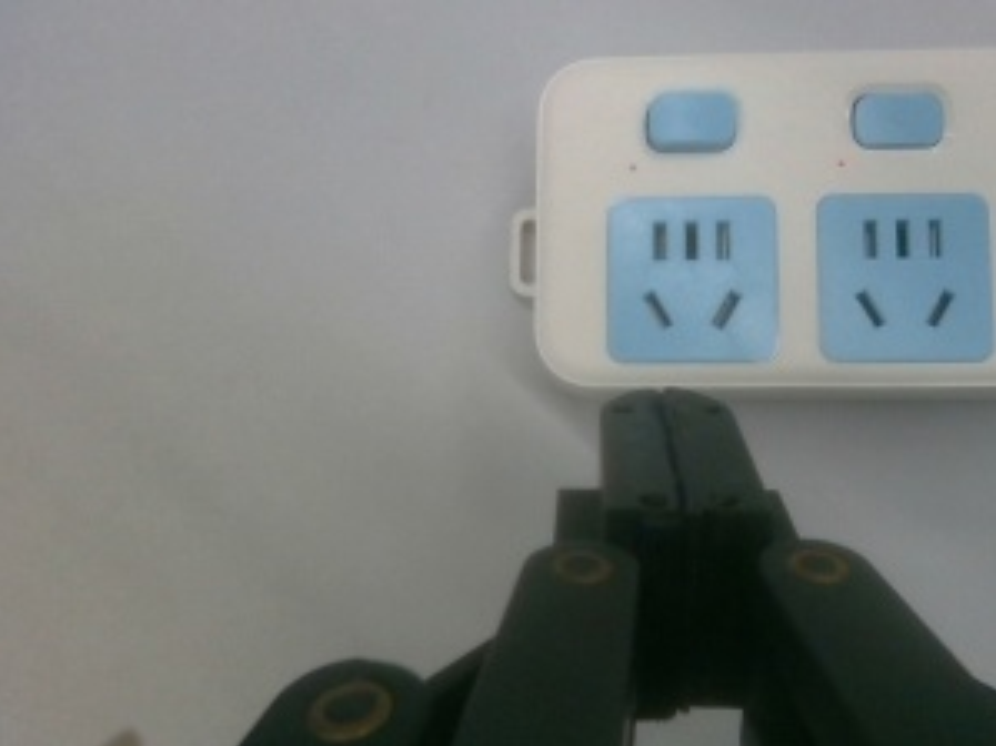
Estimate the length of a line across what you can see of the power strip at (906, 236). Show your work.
True size: about 7.0 cm
Edge pixels: (906, 54), (906, 391)
Size in pixels = 391 - 54 = 337 px
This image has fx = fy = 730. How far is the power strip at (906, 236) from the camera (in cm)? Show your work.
Depth = focal length * true size / size in pixels = 730 * 7.0 / 337 = 15.2 cm
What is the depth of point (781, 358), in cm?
14.4
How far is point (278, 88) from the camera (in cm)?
18.6
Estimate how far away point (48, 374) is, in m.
0.183
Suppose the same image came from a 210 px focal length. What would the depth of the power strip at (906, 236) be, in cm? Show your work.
Depth = focal length * true size / size in pixels = 210 * 7.0 / 337 = 4.4 cm
